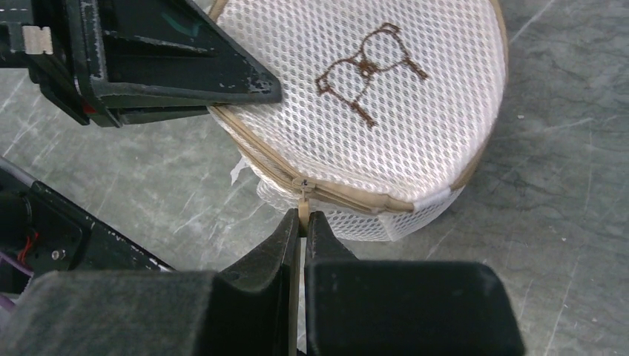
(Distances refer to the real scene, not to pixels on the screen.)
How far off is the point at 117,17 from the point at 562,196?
293 millimetres

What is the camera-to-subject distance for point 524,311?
0.233 metres

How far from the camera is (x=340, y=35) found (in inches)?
6.64

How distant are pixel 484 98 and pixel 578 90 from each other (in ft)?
0.440

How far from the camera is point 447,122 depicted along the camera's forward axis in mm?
164

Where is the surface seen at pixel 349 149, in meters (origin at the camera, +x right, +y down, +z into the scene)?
(0.014, -0.013, 0.156)

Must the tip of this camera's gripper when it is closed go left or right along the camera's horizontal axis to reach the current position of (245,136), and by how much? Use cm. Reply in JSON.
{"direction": "left", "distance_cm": 2.9}

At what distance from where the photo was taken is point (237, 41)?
164mm

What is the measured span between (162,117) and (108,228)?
259mm

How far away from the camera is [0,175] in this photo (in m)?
0.402

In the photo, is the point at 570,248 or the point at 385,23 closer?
the point at 385,23

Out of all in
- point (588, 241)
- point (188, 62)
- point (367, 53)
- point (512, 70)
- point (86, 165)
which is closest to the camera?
point (188, 62)

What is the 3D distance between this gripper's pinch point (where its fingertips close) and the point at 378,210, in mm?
33

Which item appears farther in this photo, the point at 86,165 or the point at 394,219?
the point at 86,165

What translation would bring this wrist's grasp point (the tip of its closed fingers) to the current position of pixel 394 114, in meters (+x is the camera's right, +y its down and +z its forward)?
(0.043, -0.050, 0.013)

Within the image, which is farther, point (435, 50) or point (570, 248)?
point (570, 248)

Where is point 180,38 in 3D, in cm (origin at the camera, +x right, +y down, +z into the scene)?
(-6.3, -6.2, 14.4)

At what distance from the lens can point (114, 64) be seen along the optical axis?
5.11 inches

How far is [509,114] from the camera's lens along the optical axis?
0.825 feet

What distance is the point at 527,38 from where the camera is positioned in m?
0.255

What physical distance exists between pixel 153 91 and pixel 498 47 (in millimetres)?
171

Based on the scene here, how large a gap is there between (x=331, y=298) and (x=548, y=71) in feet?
0.964

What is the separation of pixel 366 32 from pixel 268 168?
0.294 ft

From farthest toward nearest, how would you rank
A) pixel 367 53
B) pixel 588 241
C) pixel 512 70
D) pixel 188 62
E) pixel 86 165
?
pixel 86 165
pixel 512 70
pixel 588 241
pixel 367 53
pixel 188 62

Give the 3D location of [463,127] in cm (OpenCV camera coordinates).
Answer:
(7.3, -2.5, 16.4)

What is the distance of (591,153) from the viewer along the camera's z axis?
0.233 metres

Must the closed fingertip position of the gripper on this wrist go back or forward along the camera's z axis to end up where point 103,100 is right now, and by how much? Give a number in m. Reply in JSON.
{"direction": "back", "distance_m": 0.021}
